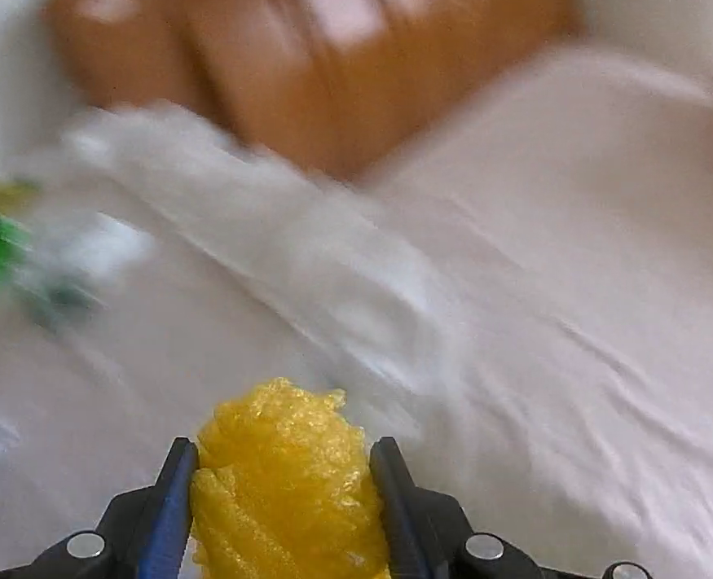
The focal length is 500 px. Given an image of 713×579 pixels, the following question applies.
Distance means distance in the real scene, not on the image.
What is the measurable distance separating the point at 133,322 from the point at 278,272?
0.338 feet

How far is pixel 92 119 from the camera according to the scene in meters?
0.561

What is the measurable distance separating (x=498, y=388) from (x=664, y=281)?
1.207ft

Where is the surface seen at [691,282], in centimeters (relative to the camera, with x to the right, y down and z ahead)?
(56.4, -2.4, 70.4)

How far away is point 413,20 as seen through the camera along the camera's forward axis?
827mm

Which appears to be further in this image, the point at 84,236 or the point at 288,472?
the point at 84,236

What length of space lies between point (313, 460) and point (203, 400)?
0.570ft

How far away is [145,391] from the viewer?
0.887ft

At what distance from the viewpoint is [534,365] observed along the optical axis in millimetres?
627

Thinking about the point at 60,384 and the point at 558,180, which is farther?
the point at 558,180

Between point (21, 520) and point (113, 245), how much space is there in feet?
0.622

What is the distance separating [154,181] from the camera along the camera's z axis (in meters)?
0.400

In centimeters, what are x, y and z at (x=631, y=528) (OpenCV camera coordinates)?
(32.3, 25.7, 46.2)

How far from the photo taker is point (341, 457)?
111 millimetres

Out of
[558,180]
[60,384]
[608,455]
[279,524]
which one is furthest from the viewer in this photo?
[558,180]

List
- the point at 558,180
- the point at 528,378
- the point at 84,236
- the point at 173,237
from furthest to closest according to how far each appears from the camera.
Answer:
1. the point at 558,180
2. the point at 528,378
3. the point at 173,237
4. the point at 84,236

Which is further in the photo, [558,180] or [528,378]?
[558,180]

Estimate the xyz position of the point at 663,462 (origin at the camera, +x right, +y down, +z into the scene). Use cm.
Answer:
(39.1, 20.0, 51.4)

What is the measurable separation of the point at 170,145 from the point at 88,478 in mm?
303

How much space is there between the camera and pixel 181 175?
0.391 meters

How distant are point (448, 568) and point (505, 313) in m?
0.645

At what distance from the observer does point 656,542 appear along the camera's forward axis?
0.444 meters

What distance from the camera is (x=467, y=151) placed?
3.130 feet
